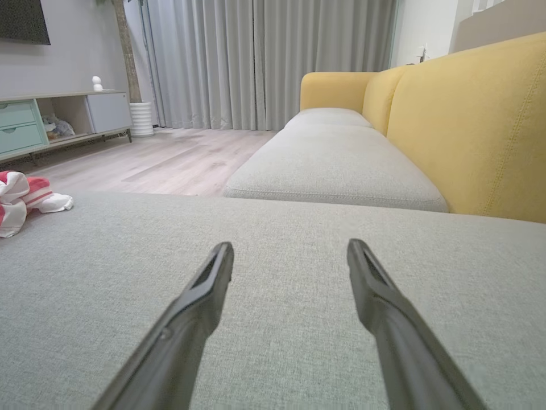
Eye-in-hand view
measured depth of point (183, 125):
414.7 centimeters
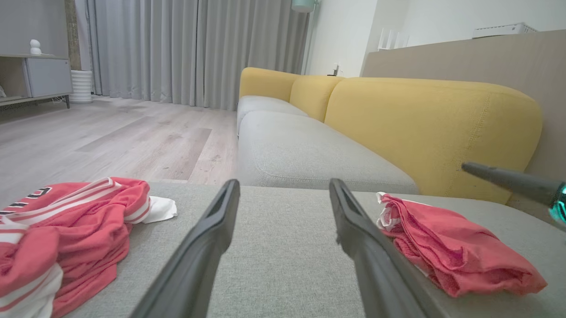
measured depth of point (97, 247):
20.3 centimeters
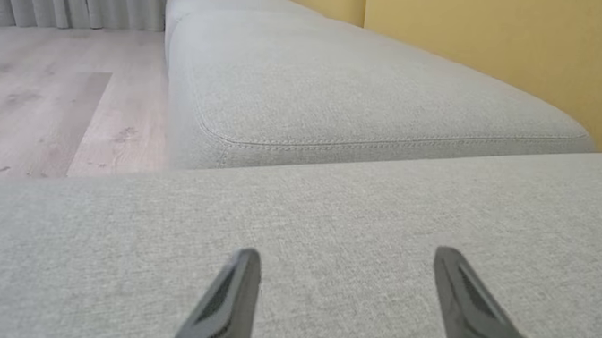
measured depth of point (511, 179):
28.5 centimeters
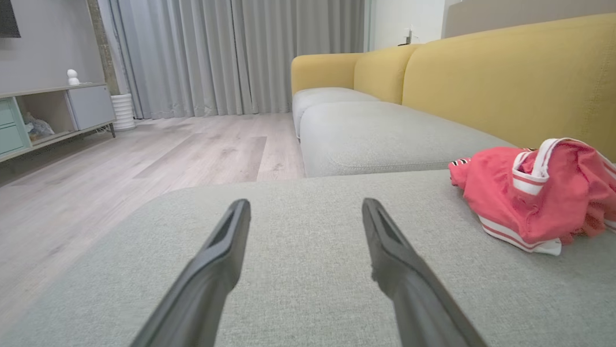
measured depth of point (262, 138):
249.1 centimeters
